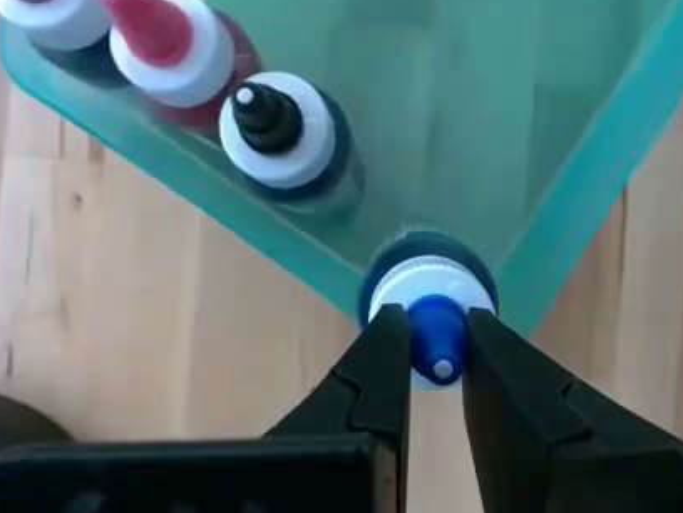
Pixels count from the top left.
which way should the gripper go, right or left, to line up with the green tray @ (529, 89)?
right
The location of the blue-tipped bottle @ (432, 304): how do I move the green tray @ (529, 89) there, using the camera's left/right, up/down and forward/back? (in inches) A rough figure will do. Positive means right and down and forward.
(-2, +3, -5)
